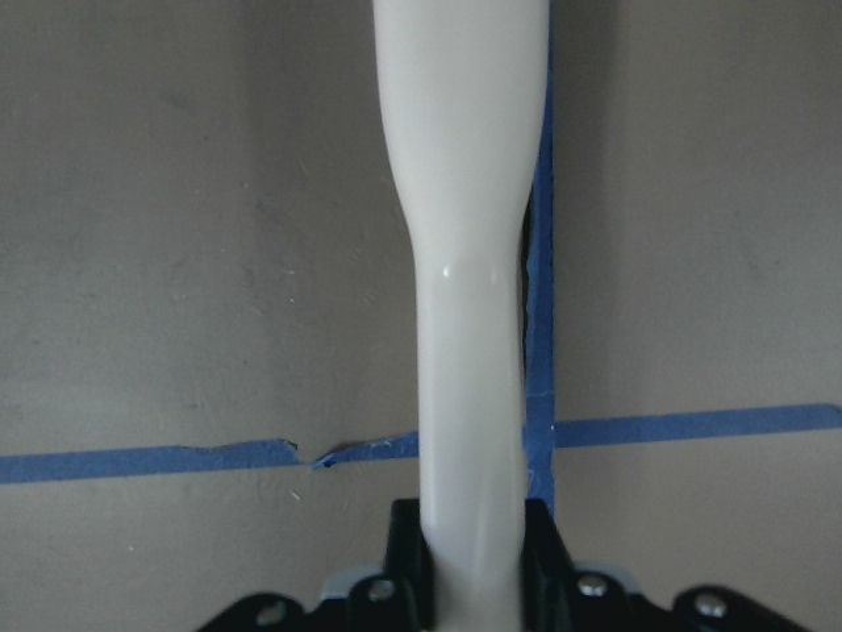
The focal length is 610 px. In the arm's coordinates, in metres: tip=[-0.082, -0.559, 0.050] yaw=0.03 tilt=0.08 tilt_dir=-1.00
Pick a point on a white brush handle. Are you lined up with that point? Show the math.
White brush handle: pixel (461, 62)
Going straight down, the gripper lands at: (470, 540)
Error right in the image ≈ -0.001 m
Error up in the image ≈ 0.119 m
Image right, in the arm's axes = (cos(yaw), sin(yaw)) = (cos(0.03), sin(0.03)) = (1.000, 0.030)
Image up, in the arm's axes = (-sin(yaw), cos(yaw)) = (-0.030, 1.000)
Move = error right * image right + error up * image up = -0.001 * (1.000, 0.030) + 0.119 * (-0.030, 1.000) = (-0.005, 0.119) m
New position = tip + move = (-0.082, -0.559) + (-0.005, 0.119) = (-0.087, -0.440) m
Length of the move = sqrt((-0.005)^2 + 0.119^2) = 0.119 m
Lined up (within 0.02 m)? 0.119 >= 0.02, so no
